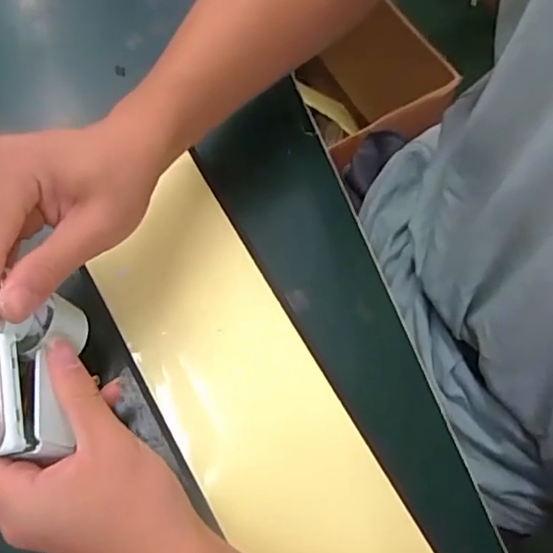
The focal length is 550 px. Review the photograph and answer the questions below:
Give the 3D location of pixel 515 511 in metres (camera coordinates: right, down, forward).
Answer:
(0.190, 0.193, 0.462)

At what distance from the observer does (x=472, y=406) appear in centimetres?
44.3

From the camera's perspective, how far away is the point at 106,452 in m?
0.254

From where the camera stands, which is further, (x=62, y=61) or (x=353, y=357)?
(x=62, y=61)

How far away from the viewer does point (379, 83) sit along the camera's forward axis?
100.9 cm

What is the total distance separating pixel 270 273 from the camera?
1.247ft

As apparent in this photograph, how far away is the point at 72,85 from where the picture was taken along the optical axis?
16.74 inches

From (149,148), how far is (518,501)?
390 millimetres

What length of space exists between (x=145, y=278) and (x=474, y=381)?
0.843 ft

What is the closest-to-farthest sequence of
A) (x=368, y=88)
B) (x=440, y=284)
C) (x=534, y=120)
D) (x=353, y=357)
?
(x=534, y=120), (x=353, y=357), (x=440, y=284), (x=368, y=88)

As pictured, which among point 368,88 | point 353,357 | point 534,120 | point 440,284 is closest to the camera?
point 534,120

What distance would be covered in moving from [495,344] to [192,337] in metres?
0.196

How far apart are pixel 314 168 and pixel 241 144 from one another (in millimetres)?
55

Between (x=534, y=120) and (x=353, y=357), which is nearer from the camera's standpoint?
(x=534, y=120)

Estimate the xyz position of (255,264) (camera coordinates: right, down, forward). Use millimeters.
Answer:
(-16, -6, 380)

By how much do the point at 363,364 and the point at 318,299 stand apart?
51mm

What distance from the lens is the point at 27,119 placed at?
16.27 inches

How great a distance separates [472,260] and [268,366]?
0.487 ft

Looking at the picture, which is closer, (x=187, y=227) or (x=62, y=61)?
(x=187, y=227)

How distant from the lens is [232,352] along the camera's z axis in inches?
14.00

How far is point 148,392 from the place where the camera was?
0.338m

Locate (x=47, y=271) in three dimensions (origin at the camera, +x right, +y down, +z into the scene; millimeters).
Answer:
(-111, -2, 255)

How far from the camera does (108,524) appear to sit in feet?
0.780
